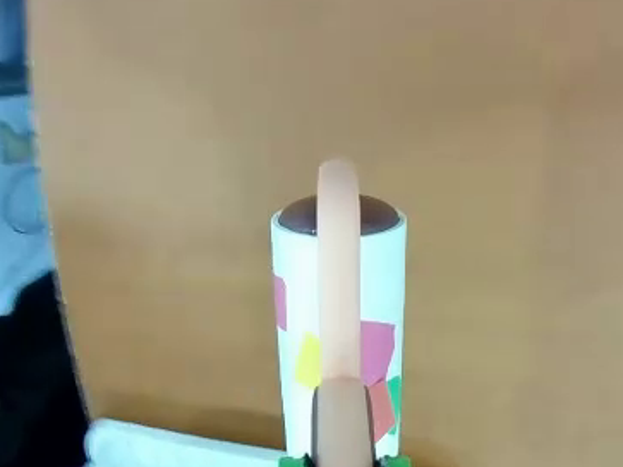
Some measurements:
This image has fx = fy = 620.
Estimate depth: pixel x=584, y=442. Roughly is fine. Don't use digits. Three hundred eighty millimetres
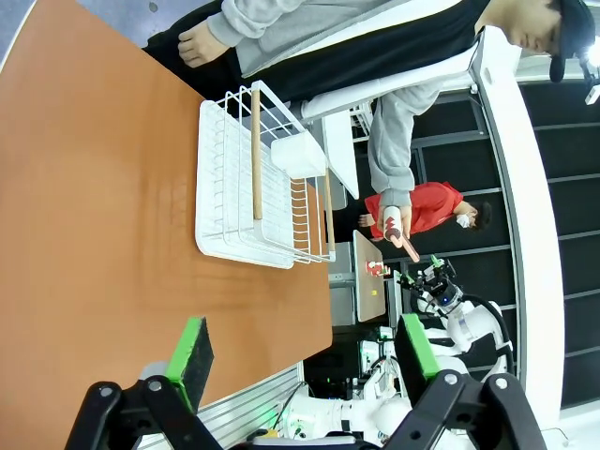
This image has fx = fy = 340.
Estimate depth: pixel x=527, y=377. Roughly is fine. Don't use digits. Two thousand four hundred fifty-seven millimetres
